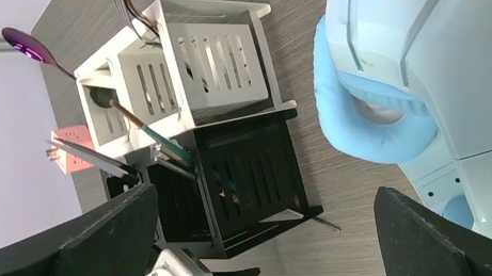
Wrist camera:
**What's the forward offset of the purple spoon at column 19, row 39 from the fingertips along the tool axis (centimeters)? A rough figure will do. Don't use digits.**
Twenty-six centimetres.

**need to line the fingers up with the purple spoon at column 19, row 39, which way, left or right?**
Left.

